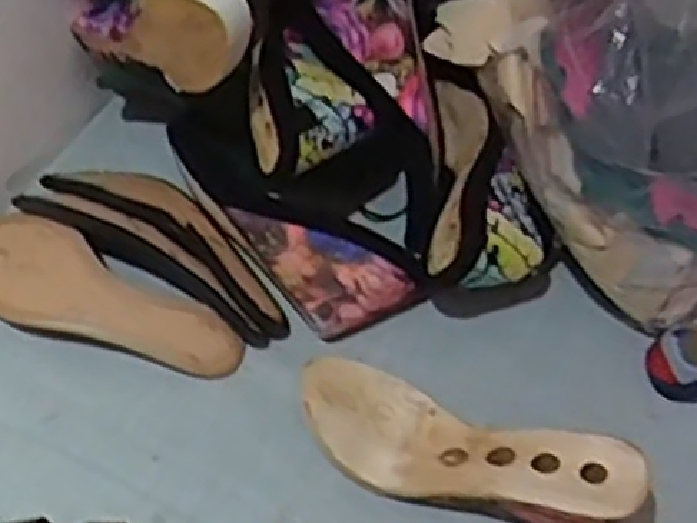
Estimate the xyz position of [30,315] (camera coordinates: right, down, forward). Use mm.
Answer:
(-237, 41, 706)

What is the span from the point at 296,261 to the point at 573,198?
20.1cm

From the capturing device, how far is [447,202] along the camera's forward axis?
73.8 centimetres

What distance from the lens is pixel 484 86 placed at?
0.756m

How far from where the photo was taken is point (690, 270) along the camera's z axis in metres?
0.675

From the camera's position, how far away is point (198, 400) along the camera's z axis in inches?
27.68

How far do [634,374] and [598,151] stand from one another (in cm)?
19.4

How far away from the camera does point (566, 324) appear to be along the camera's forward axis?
0.759 metres

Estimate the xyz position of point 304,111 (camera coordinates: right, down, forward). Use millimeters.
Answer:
(-32, -105, 684)

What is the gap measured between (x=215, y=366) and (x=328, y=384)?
0.295 ft

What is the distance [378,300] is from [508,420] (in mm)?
129

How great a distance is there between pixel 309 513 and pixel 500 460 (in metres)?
0.135

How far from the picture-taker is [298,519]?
0.656 m

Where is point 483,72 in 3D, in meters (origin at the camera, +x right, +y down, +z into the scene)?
(0.100, -0.142, 0.748)

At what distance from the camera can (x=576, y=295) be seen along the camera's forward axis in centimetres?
76.6

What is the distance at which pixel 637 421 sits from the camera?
27.99 inches

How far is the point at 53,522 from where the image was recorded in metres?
0.645

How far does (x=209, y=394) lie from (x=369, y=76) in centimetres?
26.2
